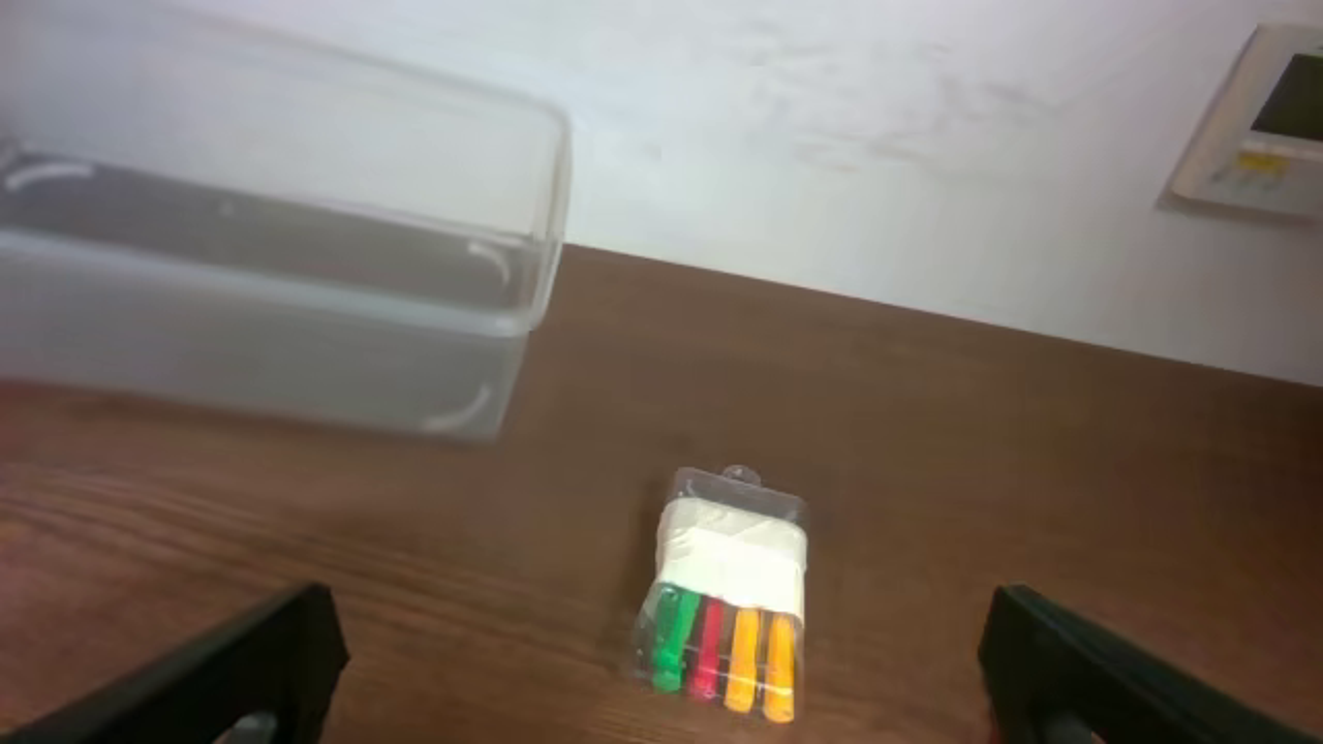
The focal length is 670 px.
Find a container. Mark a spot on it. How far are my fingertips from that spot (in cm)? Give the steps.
Where the fingertips would meet: pixel (654, 615), depth ≈ 9.5 cm
Container: pixel (718, 629), depth ≈ 26.4 cm
Forward = object depth − fingertip depth = 26.4 − 9.5 = 16.9 cm
Right of the fingertips ≈ 2.5 cm
Down from the fingertips ≈ 6.8 cm
Distance = √(forward² + right² + down²) = √(16.9² + 2.5² + 6.8²) = 18.4 cm
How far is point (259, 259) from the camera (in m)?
0.521
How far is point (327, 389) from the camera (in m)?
0.396
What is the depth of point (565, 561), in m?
0.314
